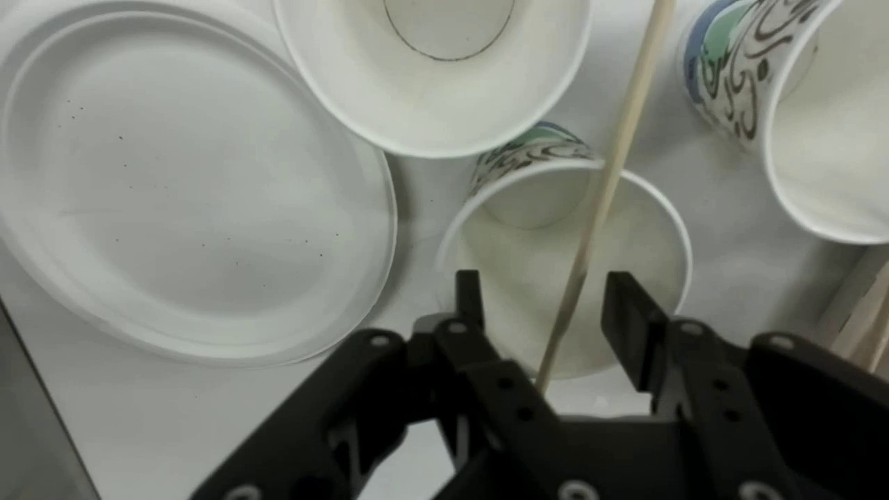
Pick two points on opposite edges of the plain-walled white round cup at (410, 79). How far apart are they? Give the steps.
Physical span ≈ 7.7 cm
Endpoints: (305, 79), (572, 79)
Apparent span = 572 - 305 = 267 px
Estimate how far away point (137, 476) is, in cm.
41.9
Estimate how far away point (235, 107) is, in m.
0.264
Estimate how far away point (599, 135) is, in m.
0.267
